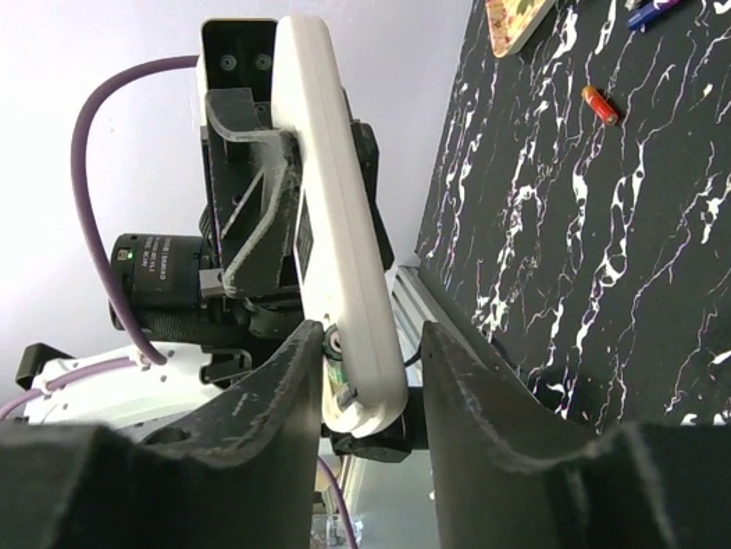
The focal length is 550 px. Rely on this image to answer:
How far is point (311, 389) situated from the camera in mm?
100

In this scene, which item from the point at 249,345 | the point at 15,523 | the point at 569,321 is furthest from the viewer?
the point at 569,321

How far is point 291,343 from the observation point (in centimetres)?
12.6

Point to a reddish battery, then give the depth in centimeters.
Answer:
(599, 103), 39.3 centimeters

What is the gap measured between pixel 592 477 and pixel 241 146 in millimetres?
216

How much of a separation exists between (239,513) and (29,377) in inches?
18.55

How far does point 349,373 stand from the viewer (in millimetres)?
136

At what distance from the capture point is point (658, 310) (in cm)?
33.5

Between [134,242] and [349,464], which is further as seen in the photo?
[349,464]

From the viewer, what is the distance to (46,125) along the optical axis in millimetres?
658

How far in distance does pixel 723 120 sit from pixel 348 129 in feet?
0.84

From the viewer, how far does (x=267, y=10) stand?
25.54 inches

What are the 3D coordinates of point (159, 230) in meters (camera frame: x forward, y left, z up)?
(0.735, 0.276, 0.060)

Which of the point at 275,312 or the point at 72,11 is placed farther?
the point at 72,11

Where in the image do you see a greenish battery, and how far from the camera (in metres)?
(338,378), 0.144 metres

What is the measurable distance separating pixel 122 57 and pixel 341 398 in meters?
0.64

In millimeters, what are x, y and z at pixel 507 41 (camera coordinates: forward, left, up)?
(540, -144, 236)

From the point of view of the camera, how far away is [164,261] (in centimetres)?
29.9

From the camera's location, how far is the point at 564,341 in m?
0.42
